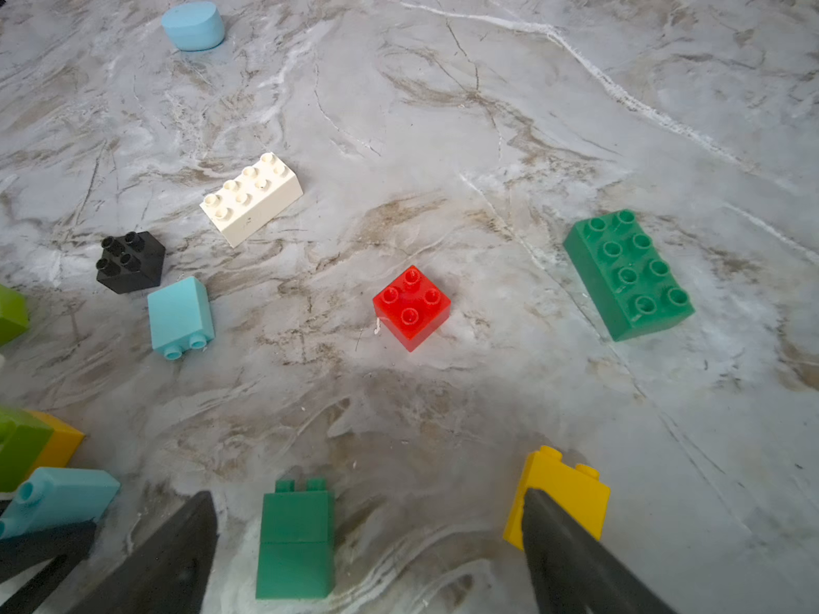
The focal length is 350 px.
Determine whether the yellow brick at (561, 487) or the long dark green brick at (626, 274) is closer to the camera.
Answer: The yellow brick.
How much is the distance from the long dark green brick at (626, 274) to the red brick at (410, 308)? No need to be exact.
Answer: ~4 inches.
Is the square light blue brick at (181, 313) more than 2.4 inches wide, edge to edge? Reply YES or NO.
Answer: NO.
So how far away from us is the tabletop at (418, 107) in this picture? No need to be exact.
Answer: ~11 inches.
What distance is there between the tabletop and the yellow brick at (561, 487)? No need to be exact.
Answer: ~10 inches.
